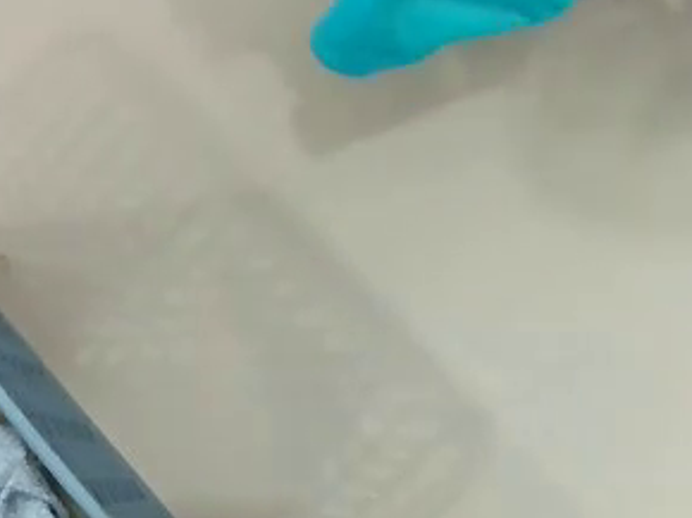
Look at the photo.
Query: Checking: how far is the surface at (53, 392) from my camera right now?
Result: approx. 0.370m
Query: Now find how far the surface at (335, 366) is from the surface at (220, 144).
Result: approx. 0.125m
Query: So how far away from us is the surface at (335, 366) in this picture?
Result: approx. 0.406m
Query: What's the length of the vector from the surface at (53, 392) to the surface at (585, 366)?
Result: approx. 0.249m
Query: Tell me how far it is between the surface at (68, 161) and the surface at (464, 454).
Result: approx. 0.246m
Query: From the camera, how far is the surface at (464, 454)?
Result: approx. 0.397m
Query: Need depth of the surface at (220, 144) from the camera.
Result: approx. 0.429m
